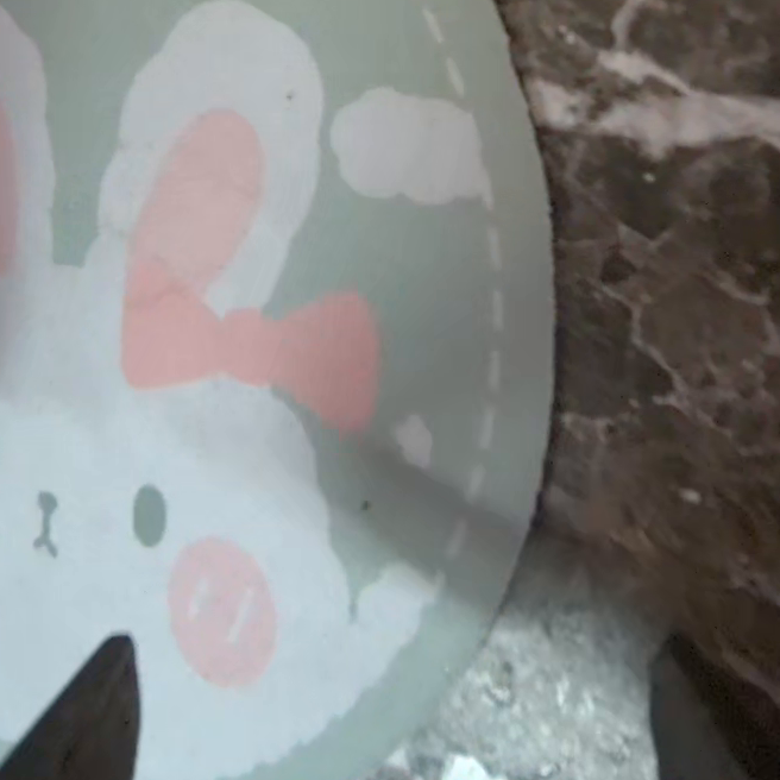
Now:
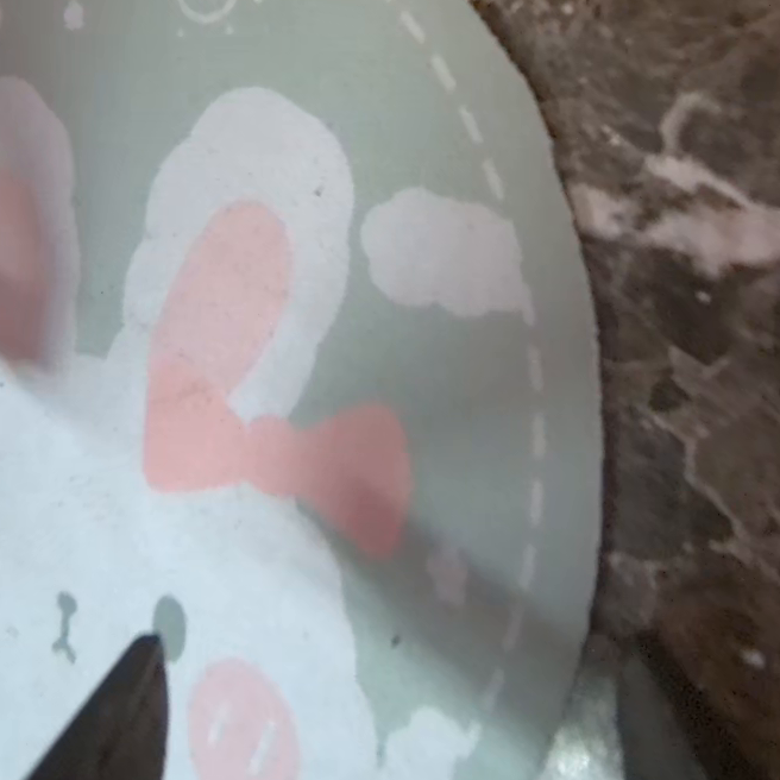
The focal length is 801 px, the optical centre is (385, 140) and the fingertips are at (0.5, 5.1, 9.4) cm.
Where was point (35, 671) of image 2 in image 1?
[16, 567]
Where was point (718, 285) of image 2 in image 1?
[662, 167]
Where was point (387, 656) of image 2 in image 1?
[358, 520]
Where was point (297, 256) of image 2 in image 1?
[269, 157]
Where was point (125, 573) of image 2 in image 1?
[105, 469]
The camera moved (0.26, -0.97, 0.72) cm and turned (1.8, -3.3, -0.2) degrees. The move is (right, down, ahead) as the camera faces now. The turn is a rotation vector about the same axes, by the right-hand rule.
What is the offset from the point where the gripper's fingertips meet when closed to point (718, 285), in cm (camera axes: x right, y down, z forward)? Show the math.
In image 1: (662, 167)
Lens distortion: small, but non-square pixels can throw off triangulation
Depth ≈ 9.7 cm
Right of the camera ≈ 4.0 cm
Down from the camera ≈ 1.6 cm
From the fingertips = (right, down, depth) − fingertips = (4.0, 1.6, 9.7) − (0.5, 5.1, 9.4) = (3.5, -3.5, 0.3) cm
Is that point where the fingertips would close? no
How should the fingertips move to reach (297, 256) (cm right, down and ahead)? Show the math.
In image 1: (269, 157)
Lens distortion: small, but non-square pixels can throw off triangulation
Depth ≈ 12.4 cm
Right of the camera = (x − centre x) × depth / focal length = (297 − 385) × 12.4 / 801 = -1.4 cm
Down from the camera = (y − centre y) × depth / focal length = (256 − 140) × 12.4 / 801 = 1.8 cm
From the fingertips = (right, down, depth) − fingertips = (-1.4, 1.8, 12.4) − (0.5, 5.1, 9.4) = (-1.9, -3.3, 3.0) cm
Is that point where the fingertips would close? no
